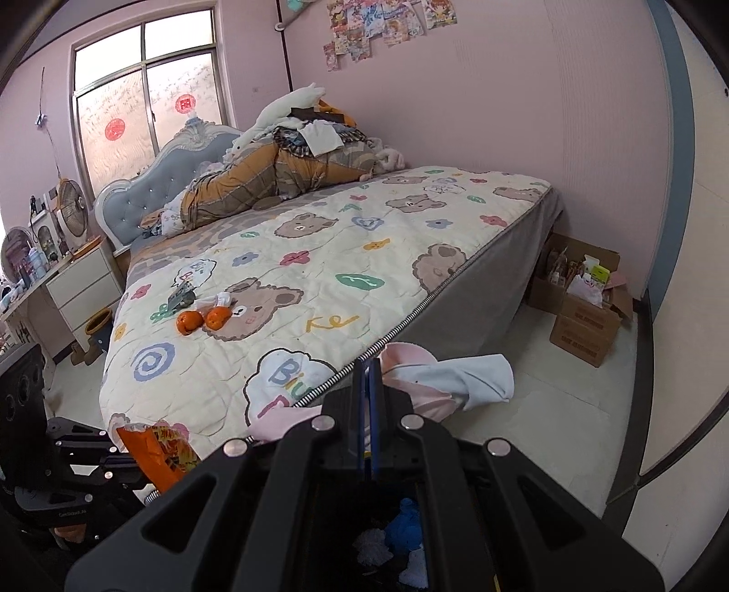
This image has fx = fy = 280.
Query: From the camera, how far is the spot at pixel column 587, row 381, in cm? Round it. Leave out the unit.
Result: 81
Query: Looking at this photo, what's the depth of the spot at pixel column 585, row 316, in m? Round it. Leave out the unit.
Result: 0.84
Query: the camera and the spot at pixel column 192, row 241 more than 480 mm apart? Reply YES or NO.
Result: YES
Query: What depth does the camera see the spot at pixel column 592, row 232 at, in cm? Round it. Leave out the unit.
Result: 109
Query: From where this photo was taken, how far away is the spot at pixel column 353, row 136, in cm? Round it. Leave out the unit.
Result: 153
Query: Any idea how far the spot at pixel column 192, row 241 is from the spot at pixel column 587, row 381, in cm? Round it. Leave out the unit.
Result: 182
